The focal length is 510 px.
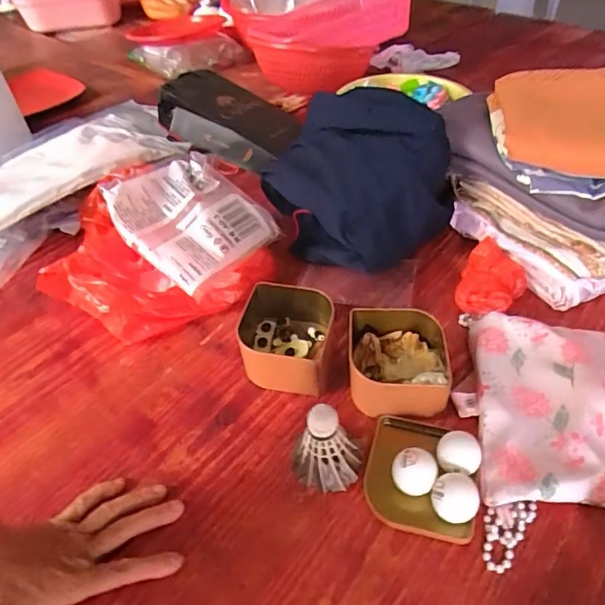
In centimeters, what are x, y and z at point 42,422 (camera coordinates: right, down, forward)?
(-26.3, 12.1, 56.5)

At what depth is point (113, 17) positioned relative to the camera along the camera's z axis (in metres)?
1.55

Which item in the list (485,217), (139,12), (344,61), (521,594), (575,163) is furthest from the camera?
(139,12)

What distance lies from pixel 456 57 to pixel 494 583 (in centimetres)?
111.1

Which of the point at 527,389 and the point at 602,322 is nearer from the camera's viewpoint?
the point at 527,389

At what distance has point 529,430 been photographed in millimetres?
475

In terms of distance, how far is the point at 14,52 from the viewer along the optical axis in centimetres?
139.9

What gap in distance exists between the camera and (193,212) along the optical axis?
2.054 ft

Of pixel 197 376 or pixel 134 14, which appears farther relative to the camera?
pixel 134 14

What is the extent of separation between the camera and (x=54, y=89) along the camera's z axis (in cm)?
112.5

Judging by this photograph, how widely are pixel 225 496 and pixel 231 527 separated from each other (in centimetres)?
2.9

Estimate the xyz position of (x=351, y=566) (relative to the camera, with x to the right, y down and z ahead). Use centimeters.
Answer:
(4.2, 21.7, 43.5)

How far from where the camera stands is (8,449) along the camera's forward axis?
546mm

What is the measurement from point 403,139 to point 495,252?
0.18 metres

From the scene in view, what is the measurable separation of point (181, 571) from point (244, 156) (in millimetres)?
625

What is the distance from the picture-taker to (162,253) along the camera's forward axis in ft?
1.98

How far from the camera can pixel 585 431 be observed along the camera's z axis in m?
0.45

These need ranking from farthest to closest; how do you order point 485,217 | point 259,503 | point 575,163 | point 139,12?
point 139,12 → point 485,217 → point 575,163 → point 259,503

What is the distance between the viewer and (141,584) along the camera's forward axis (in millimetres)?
444

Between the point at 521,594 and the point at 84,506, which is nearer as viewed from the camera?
the point at 521,594

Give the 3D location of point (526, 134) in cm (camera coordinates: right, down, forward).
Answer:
(26.3, -19.8, 57.0)

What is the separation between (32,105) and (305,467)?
1.06 m

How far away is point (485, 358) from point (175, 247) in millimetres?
369
